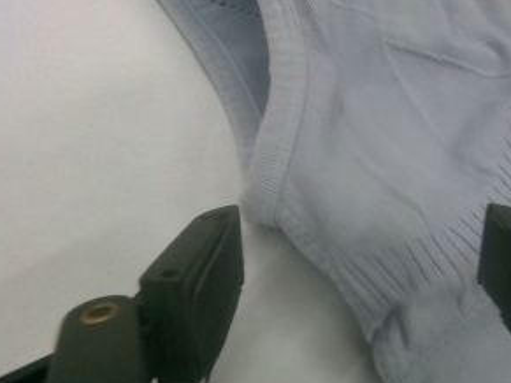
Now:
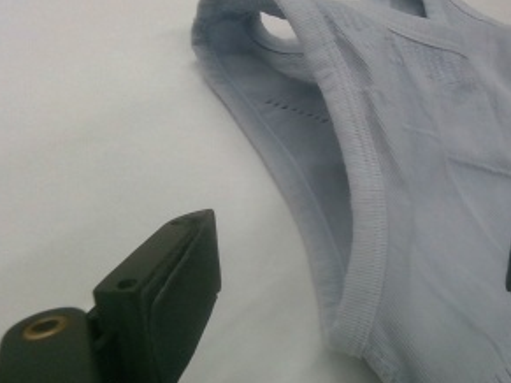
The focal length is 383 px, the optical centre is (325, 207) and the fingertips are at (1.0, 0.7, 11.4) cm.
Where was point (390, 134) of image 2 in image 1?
[317, 9]
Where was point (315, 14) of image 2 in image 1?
out of view
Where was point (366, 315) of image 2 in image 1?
[275, 172]
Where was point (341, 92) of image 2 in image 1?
out of view
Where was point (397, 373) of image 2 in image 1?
[309, 233]
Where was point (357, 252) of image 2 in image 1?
[271, 111]
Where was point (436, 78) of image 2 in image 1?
out of view
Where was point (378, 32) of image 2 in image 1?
out of view
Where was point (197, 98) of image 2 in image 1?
[133, 0]
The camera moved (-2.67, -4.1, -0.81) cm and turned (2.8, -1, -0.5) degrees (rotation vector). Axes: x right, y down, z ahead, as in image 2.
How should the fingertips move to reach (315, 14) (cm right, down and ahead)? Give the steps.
Same point in image 1: out of view, so can't triangulate
Estimated depth ≈ 15.4 cm
Right of the camera = (x - centre x) · depth / focal length = (315 - 325) · 15.4 / 383 = -0.4 cm
Down from the camera = (y - centre y) · depth / focal length = (14 - 207) · 15.4 / 383 = -7.8 cm
Offset = (right, down, depth) - fingertips = (-0.4, -7.8, 15.4) - (1.0, 0.7, 11.4) = (-1.4, -8.5, 4.0) cm
Between the fingers? no
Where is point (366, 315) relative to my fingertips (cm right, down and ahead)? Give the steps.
Same point in image 1: (275, 172)
Lens distortion: small
Corrected for the turn = (275, 172) rotated by (-2.8, 1, 0.5) degrees = (282, 190)
Shift in y = 190 - 315 = -125 px
Pixels from centre = 190 - 207 = -17 px
Depth = (focal length · move down - pixels from centre · move ahead) / shift = (383 · (-4.1) - (-17) · (-0.81)) / (-125) = (-1570.3 - 13.77) / (-125) = -1584.07 / (-125) = 12.7 cm
Right of the camera = (x - centre x) · depth / focal length = (366 - 325) · 12.7 / 383 = 1.4 cm
Down from the camera = (y - centre y) · depth / focal length = (315 - 207) · 12.7 / 383 = 3.6 cm
Offset = (right, down, depth) - fingertips = (1.4, 3.6, 12.7) - (1.0, 0.7, 11.4) = (0.4, 2.9, 1.3) cm
Between the fingers? no
